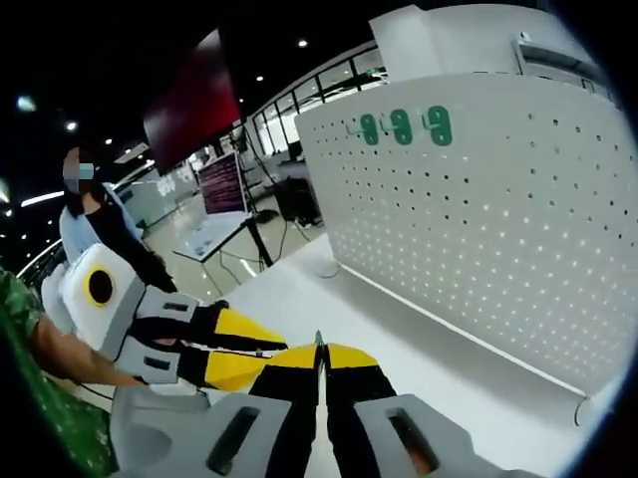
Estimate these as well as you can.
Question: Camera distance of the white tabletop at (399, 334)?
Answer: Approx. 331 millimetres

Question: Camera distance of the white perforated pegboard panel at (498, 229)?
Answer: Approx. 170 millimetres

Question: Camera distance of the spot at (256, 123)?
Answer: Approx. 5087 millimetres

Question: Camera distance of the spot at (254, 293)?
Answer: Approx. 538 millimetres

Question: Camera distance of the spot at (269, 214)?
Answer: Approx. 3350 millimetres

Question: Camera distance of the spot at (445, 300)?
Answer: Approx. 291 millimetres

